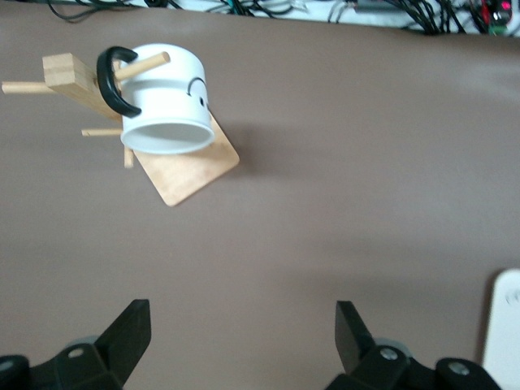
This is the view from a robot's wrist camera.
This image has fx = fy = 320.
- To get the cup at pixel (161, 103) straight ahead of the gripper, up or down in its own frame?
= Up.
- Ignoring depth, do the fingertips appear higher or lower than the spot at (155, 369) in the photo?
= Higher.
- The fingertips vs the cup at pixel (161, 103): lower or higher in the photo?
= Lower.
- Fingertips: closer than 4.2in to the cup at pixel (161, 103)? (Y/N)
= N.
